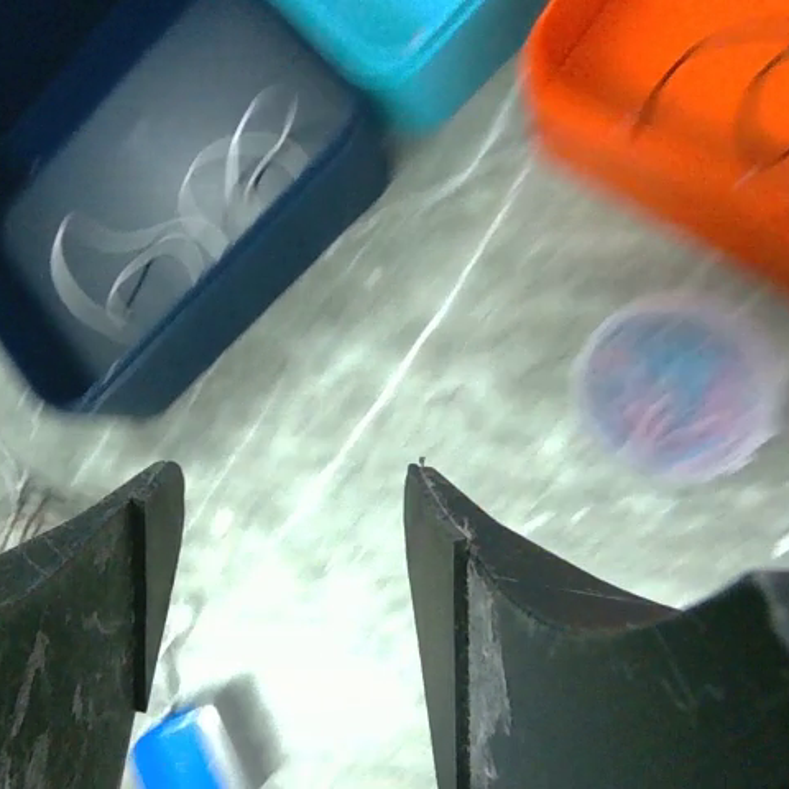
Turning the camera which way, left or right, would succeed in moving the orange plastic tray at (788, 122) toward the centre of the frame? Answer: Right
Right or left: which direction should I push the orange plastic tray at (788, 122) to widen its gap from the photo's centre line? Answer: Right
